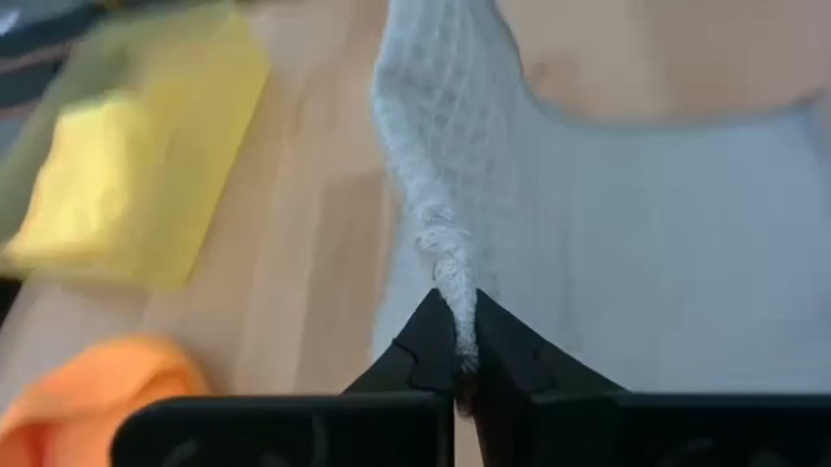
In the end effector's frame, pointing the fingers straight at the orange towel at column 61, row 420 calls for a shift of 0.215 meters left and 0.125 meters down.
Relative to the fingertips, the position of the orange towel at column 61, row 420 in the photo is lower.
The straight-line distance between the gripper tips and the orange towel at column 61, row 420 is 0.265 meters.
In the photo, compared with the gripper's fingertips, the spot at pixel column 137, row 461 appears lower.
